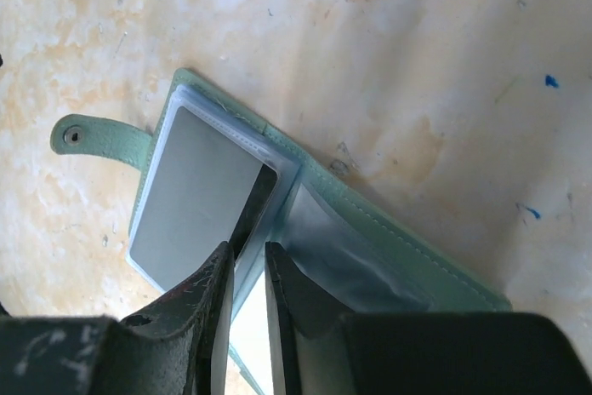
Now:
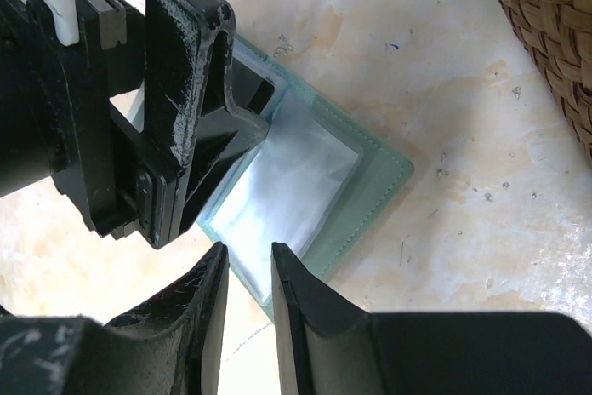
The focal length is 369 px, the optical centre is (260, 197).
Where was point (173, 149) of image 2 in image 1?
moved
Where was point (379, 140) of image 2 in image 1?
hidden
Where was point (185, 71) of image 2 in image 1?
moved
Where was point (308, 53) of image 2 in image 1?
[381, 181]
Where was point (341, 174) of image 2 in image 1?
hidden
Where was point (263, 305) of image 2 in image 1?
out of view
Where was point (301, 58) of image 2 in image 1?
[370, 186]
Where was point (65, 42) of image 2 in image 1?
moved
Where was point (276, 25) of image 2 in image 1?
[335, 126]
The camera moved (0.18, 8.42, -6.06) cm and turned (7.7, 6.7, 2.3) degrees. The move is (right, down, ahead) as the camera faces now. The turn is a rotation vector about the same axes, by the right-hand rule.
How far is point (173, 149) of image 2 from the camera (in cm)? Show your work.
In image 1: it moved, so can't triangulate
Depth ~ 11.3 cm
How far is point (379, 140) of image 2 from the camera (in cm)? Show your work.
In image 1: hidden, so can't triangulate
Depth ~ 17.2 cm
